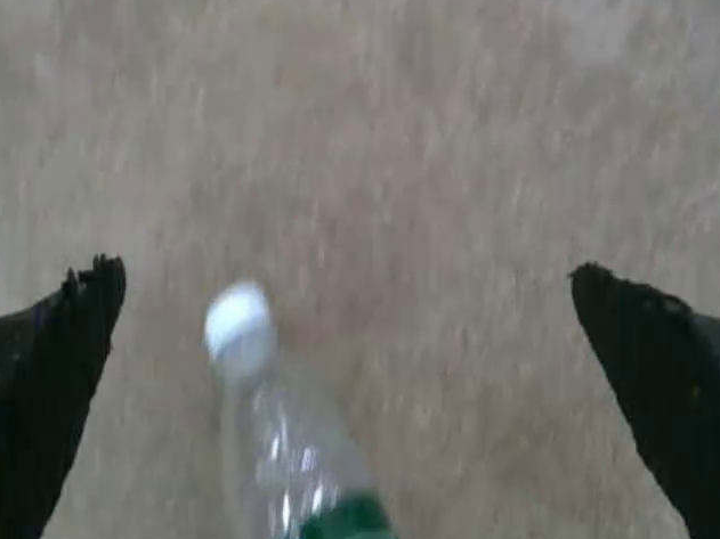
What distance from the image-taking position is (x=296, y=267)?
294mm

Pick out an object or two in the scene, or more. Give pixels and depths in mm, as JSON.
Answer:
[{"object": "bottle", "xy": [320, 506], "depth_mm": 195}]

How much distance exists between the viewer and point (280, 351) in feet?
0.822

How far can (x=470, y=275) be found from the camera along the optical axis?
0.294m

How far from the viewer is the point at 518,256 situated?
299mm

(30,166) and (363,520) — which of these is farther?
(30,166)

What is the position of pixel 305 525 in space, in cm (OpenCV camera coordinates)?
(-2.0, 6.8, 19.3)

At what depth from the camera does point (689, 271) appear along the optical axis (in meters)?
0.297

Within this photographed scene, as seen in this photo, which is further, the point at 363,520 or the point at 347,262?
the point at 347,262

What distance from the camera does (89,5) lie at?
0.364 meters

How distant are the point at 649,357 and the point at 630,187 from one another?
0.771 ft

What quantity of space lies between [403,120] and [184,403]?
6.79 inches

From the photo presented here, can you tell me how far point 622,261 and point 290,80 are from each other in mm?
201

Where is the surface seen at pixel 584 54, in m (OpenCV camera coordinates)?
(0.134, -0.097, 0.350)

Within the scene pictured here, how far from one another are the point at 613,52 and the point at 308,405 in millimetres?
253

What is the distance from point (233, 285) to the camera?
0.289 meters

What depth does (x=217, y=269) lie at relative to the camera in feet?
0.959

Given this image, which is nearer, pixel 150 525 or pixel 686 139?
pixel 150 525
